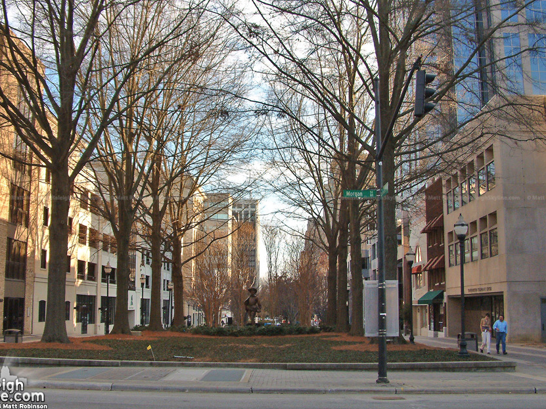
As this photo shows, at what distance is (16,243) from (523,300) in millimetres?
32113

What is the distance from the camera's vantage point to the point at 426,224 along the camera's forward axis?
176 ft

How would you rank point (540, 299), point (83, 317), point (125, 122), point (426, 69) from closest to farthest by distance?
point (426, 69)
point (125, 122)
point (540, 299)
point (83, 317)

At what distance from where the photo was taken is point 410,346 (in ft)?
62.5

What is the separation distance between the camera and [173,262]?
32.3 m

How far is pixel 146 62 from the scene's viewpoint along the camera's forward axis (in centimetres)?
2302

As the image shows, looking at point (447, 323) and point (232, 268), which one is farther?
point (232, 268)

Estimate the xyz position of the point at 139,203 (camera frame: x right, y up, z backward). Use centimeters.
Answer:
(-637, 6, -2695)

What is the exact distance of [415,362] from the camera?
50.9 ft

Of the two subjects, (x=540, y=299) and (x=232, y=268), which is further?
(x=232, y=268)

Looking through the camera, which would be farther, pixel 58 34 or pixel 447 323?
pixel 447 323

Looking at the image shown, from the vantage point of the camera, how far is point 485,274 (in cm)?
3708

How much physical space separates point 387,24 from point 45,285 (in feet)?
115

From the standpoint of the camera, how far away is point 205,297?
53165 millimetres

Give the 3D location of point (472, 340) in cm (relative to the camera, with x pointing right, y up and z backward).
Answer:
(778, -532, -2218)

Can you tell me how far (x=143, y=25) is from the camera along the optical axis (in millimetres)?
25980

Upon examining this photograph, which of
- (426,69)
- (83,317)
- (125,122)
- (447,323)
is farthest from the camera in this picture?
(83,317)

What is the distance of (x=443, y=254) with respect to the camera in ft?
158

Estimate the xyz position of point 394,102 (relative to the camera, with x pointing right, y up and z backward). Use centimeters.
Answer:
(434, 364, -2020)

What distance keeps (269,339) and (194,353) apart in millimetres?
8707

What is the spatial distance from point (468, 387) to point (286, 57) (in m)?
11.1

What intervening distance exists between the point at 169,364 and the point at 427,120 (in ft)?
48.5

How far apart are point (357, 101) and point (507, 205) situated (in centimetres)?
1321
